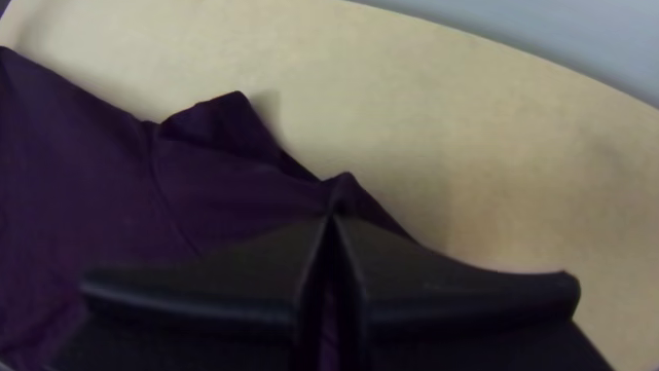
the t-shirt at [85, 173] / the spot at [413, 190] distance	9.4in
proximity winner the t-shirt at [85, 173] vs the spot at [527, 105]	the spot at [527, 105]
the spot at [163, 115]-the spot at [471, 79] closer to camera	the spot at [471, 79]
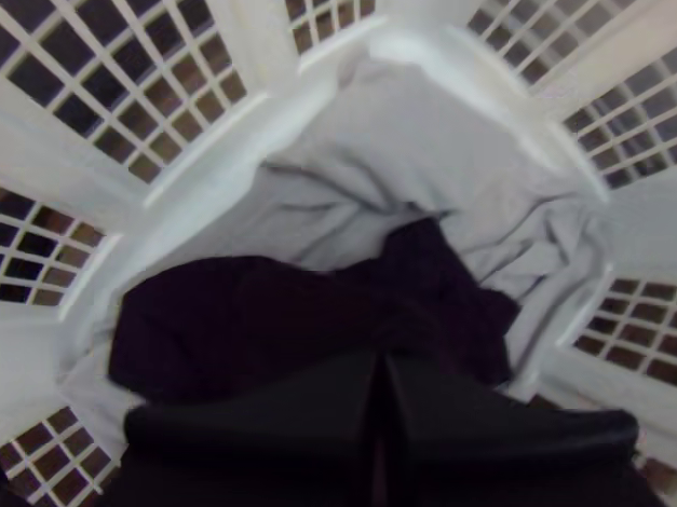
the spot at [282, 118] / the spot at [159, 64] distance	4.6in
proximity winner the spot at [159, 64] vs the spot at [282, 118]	the spot at [159, 64]
